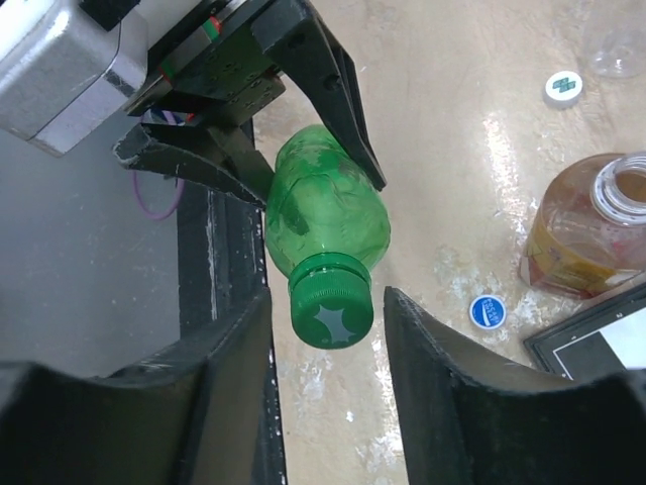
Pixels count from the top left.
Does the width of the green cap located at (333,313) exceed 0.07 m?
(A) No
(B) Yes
A

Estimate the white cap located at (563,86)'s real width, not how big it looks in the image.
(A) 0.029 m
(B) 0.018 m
A

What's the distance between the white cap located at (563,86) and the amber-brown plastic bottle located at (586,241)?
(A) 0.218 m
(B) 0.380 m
A

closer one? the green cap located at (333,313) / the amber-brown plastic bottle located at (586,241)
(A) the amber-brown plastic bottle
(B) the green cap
B

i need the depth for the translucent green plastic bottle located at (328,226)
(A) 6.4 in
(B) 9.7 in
A

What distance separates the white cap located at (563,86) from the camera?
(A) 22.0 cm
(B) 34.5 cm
B

